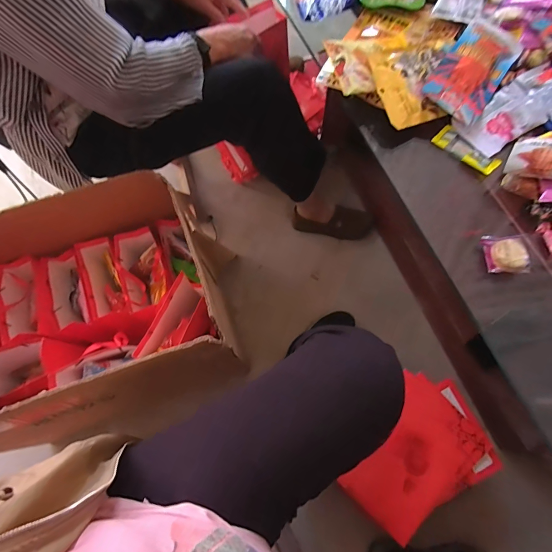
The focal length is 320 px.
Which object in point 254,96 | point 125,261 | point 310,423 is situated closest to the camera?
point 310,423

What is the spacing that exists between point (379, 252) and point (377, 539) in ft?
2.296

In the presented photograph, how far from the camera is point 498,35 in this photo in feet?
1.787

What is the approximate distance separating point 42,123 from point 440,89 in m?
0.683

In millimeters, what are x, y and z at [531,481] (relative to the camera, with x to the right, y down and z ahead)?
(551, 443, 698)

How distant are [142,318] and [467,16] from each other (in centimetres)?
82.8

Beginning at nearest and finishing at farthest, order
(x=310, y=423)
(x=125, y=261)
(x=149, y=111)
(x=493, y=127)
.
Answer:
(x=310, y=423), (x=493, y=127), (x=149, y=111), (x=125, y=261)

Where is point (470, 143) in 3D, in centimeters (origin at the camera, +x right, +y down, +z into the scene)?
(30.5, -20.9, 50.9)

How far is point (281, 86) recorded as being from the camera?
2.200ft

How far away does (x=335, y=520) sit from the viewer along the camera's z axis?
29.05 inches

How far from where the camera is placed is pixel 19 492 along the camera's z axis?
263 mm

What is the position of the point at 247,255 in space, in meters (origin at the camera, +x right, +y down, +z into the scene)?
(-0.088, -0.062, 1.000)

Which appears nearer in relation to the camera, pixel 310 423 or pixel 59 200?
pixel 310 423

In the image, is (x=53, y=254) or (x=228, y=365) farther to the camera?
(x=53, y=254)

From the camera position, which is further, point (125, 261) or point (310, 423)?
point (125, 261)

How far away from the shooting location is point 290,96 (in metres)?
0.694

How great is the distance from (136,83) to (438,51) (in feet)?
1.599

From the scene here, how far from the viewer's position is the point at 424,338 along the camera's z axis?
0.857 metres

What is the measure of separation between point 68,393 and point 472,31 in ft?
2.833

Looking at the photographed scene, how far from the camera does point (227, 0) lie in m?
0.715

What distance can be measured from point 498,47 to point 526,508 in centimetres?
91.4

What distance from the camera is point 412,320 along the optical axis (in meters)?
0.869

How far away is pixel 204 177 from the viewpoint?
3.538 feet
